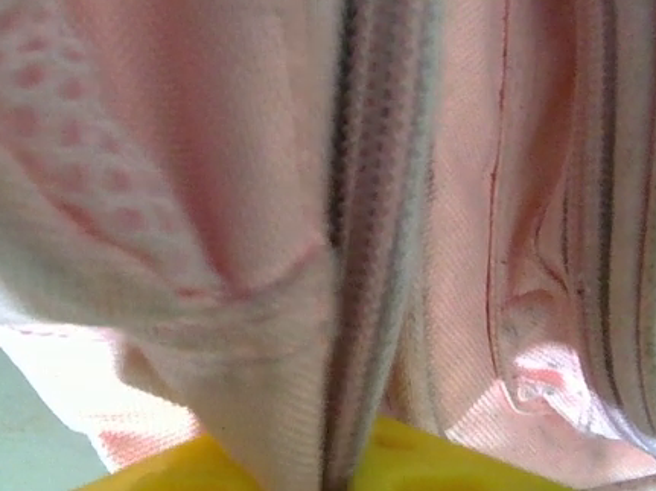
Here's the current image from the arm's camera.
What's the depth to pixel (501,111)? (Unit: millimetres)
That's 110 mm.

How much distance separates the camera from pixel (250,335)? (Unit: millimetres)
Looks like 67 mm.

How far into the scene is pixel (480,385), counting from the camera? (Unit: millimetres)
Its depth is about 119 mm.

What's the range from the camera to pixel (614,247)? (Unit: millimetres)
113 mm or so.

Is distance camera to pixel (166,5) smaller than 37 mm? Reply YES or NO.
NO.

What's the range from the camera to pixel (142,105)? (Unit: millimetres)
Roughly 66 mm from the viewpoint.

Distance, pixel (614,247) to pixel (312,72)? (Unit: millimetres)
Straight line: 74 mm.

For this image, determine the depth of pixel (312,72). (Unit: millimetres)
Depth: 68 mm.

